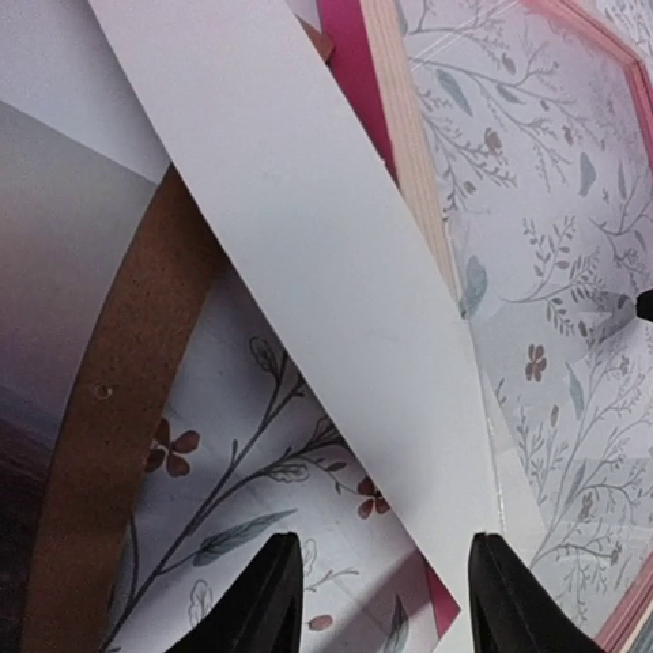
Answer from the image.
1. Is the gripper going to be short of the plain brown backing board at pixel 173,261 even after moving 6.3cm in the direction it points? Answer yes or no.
no
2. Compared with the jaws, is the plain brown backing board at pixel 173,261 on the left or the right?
Easy: left.
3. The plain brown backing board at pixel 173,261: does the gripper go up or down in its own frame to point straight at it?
Shift up.
